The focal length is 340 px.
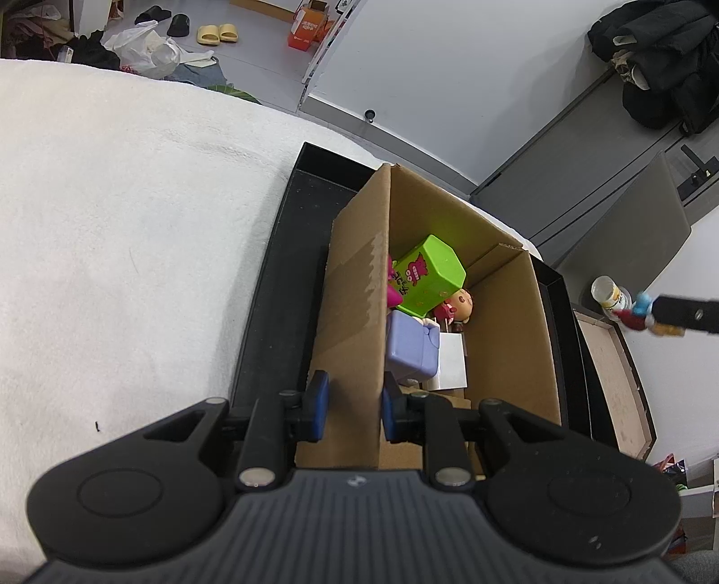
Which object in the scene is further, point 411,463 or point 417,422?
point 411,463

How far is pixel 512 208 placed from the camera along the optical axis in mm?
1309

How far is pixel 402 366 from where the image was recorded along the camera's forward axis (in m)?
0.223

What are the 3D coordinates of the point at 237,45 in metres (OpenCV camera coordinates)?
(-0.595, -1.299, 1.252)

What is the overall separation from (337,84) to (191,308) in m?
1.274

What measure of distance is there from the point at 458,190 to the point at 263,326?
1551 millimetres

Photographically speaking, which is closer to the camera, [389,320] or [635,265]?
[389,320]

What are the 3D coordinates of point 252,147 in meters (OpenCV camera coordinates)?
(-0.107, -0.160, 0.309)

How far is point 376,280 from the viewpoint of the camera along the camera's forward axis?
0.165 m

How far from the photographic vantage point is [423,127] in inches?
50.76

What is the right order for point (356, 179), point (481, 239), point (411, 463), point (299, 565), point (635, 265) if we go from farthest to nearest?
1. point (635, 265)
2. point (356, 179)
3. point (481, 239)
4. point (411, 463)
5. point (299, 565)

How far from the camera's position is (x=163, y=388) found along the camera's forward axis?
18.0 cm

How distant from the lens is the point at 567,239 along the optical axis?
1022 millimetres

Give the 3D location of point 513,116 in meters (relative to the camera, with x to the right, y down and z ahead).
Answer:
(0.683, -0.800, 1.172)

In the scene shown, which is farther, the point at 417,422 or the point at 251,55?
the point at 251,55

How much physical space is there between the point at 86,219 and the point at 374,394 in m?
0.246

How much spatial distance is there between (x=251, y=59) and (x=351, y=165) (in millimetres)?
1446

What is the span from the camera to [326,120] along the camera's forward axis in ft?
4.119

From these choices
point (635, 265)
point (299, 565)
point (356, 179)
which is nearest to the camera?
point (299, 565)

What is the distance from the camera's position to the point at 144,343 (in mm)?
185

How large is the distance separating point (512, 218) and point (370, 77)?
833mm

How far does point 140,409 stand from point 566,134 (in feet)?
5.146

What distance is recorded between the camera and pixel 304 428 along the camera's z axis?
0.313 ft
